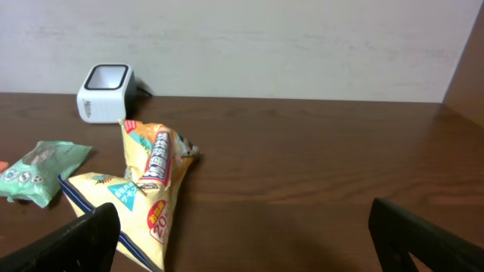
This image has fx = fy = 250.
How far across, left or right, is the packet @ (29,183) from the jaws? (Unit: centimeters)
left by 25.1
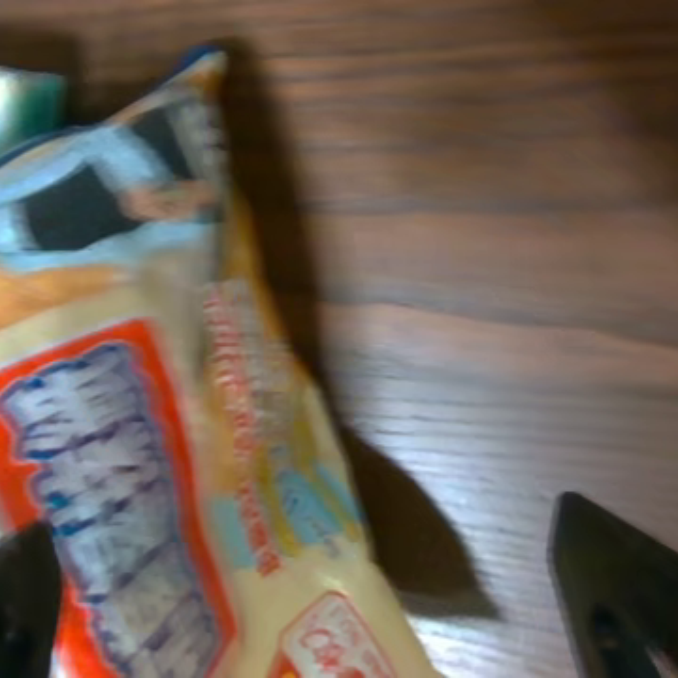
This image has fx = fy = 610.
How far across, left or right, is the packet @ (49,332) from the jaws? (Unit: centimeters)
left by 4.8
